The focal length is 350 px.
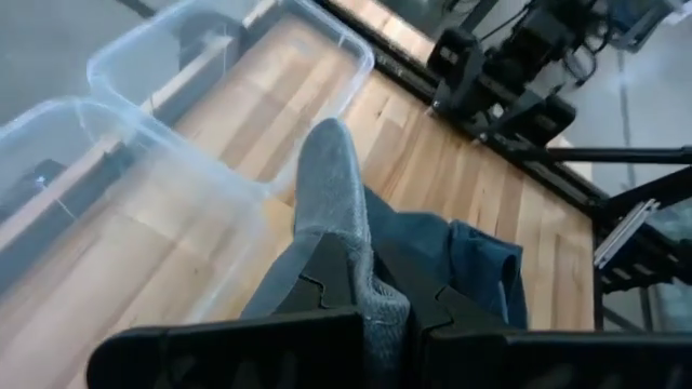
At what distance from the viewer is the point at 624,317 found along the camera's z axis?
1.873m

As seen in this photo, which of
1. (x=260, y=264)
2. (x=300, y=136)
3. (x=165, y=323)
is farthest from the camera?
(x=300, y=136)

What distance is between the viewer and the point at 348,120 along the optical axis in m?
0.579

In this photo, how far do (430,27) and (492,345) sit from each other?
2485 millimetres

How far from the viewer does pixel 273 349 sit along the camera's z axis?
0.139ft

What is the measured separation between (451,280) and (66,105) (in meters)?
0.430

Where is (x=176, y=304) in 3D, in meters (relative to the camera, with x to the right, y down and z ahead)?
(-0.181, 0.113, 0.368)

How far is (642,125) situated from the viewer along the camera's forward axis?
282.1 centimetres

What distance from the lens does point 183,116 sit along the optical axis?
1.504 ft

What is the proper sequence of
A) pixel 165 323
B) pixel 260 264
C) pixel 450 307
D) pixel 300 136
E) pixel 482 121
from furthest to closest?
pixel 482 121 > pixel 300 136 > pixel 260 264 > pixel 165 323 > pixel 450 307

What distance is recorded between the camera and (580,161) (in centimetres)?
65.0

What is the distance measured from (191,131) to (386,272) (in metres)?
0.440

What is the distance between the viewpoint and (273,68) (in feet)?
1.818

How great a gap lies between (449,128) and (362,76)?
1.033ft

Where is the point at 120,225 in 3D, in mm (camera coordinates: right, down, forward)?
(-247, 30, 377)

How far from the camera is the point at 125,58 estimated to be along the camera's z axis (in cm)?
29.8

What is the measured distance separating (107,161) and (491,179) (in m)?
0.598

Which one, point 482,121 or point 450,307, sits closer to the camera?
point 450,307

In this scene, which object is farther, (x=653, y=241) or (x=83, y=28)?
(x=83, y=28)

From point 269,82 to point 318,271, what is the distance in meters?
0.515

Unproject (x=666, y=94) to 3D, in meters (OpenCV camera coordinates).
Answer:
(2.746, -0.888, 2.991)

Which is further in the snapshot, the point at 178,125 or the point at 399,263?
the point at 178,125

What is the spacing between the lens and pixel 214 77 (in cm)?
49.5
